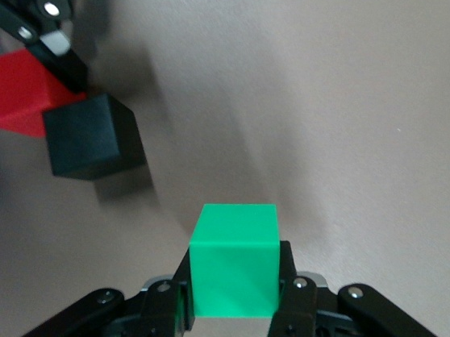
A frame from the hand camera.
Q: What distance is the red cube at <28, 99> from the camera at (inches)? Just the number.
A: 6.0
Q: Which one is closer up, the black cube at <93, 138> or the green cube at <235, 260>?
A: green cube
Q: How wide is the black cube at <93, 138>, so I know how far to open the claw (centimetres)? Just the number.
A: 4.6
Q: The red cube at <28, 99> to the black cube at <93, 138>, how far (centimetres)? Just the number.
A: 3.7
